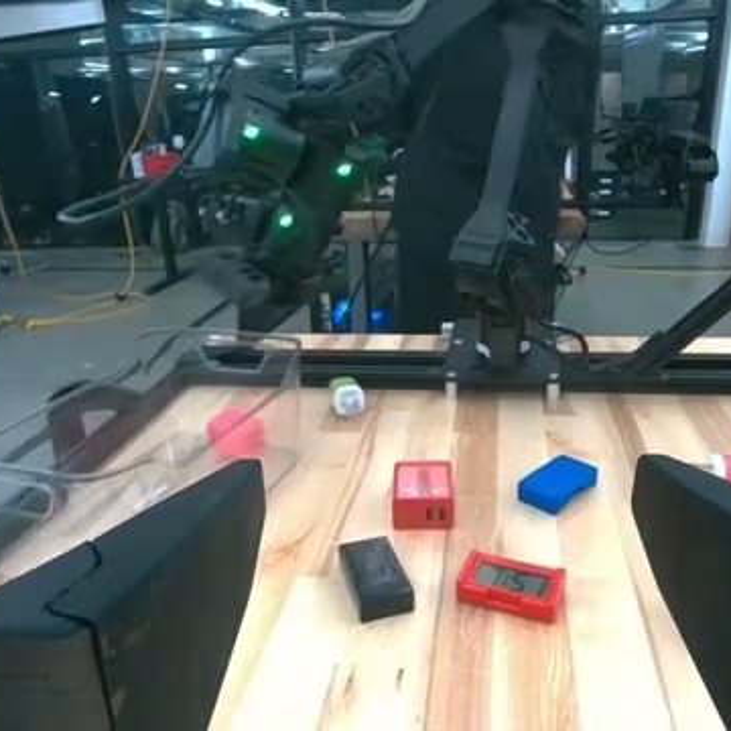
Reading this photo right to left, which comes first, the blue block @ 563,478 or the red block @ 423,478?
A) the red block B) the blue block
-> B
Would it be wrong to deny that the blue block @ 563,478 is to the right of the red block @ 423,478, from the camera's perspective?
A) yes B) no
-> A
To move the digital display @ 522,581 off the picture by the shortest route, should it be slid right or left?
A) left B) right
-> B
